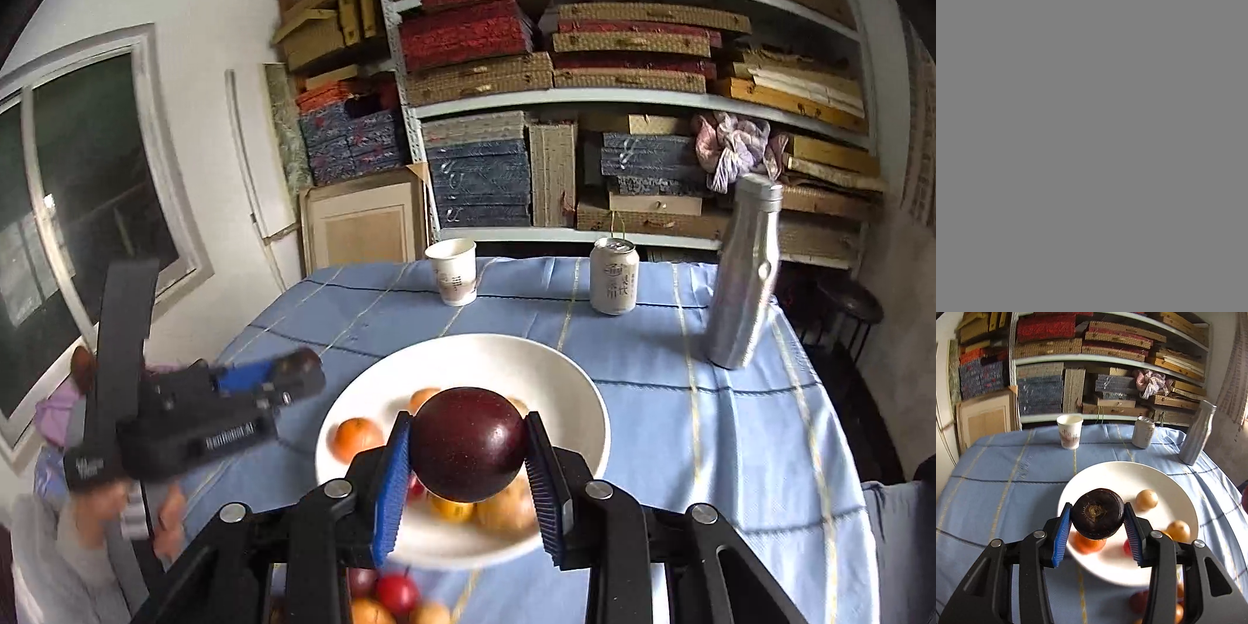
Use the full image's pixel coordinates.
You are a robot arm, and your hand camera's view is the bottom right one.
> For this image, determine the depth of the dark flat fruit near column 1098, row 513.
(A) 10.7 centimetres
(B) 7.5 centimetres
A
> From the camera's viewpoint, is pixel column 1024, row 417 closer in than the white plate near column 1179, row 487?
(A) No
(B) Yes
A
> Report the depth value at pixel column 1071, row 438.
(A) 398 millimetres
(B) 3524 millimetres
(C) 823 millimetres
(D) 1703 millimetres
A
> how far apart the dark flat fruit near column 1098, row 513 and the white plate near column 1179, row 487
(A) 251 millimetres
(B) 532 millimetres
A
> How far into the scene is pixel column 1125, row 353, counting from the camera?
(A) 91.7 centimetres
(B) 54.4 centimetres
A
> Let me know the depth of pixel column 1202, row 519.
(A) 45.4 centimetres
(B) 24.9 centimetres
B
